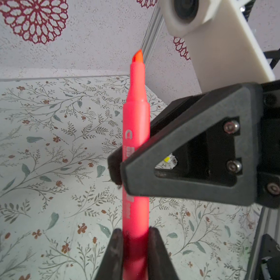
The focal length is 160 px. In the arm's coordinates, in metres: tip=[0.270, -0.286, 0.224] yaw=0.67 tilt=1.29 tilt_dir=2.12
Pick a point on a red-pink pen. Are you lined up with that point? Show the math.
Red-pink pen: pixel (135, 141)
Where the gripper would land, going straight down: (136, 237)
Error right in the picture ≈ -0.016 m
Error up in the picture ≈ 0.030 m
Picture right, in the arm's axes = (cos(yaw), sin(yaw)) = (cos(0.67), sin(0.67)) = (0.784, 0.621)
Picture up, in the arm's axes = (-sin(yaw), cos(yaw)) = (-0.621, 0.784)
Move = error right · picture right + error up · picture up = -0.016 · (0.784, 0.621) + 0.030 · (-0.621, 0.784) = (-0.031, 0.014) m
New position = tip + move = (0.270, -0.286) + (-0.031, 0.014) = (0.239, -0.272) m
Distance to move = √((-0.031)² + 0.014²) = 0.034 m
Lined up (within 0.02 m)? 0.034 ≥ 0.02, so no
